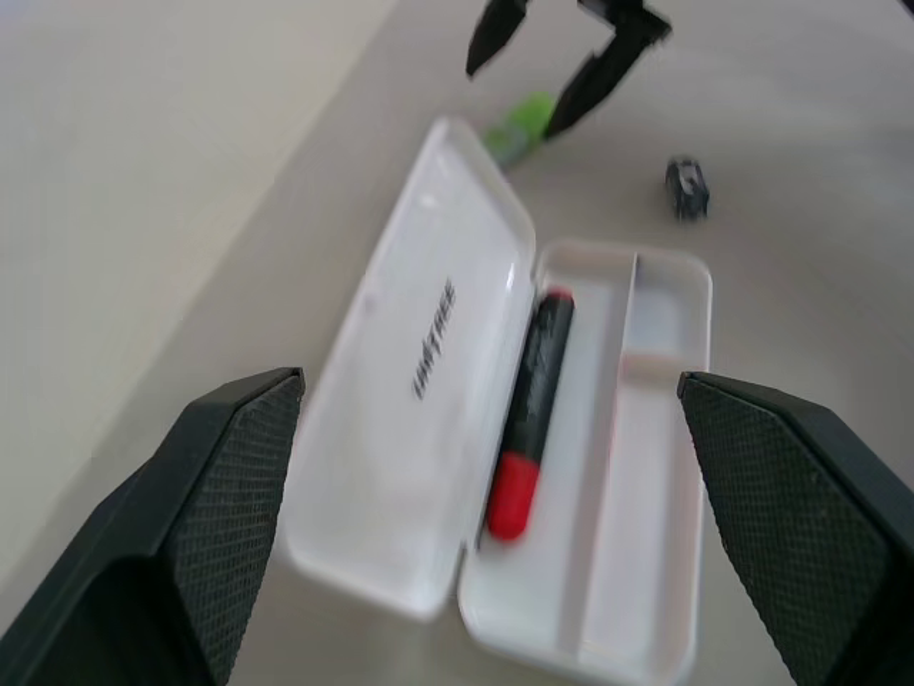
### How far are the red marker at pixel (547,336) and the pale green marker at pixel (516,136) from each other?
157 mm

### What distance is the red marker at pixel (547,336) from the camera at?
268 mm

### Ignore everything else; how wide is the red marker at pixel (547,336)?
18 mm

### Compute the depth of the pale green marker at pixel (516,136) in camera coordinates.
357 mm

